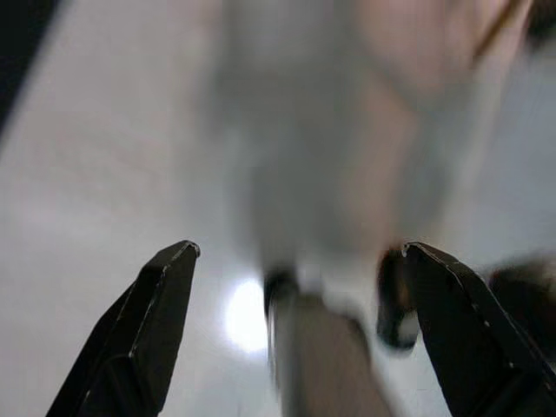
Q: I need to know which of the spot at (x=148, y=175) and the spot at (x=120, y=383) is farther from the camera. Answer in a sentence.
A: The spot at (x=148, y=175) is further.
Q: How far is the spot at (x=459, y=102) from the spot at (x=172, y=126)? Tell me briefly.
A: approx 21.7 inches
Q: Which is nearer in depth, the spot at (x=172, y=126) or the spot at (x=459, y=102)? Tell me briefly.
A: Going with the spot at (x=172, y=126).
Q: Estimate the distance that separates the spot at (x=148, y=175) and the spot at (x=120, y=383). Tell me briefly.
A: About 20.5 inches.
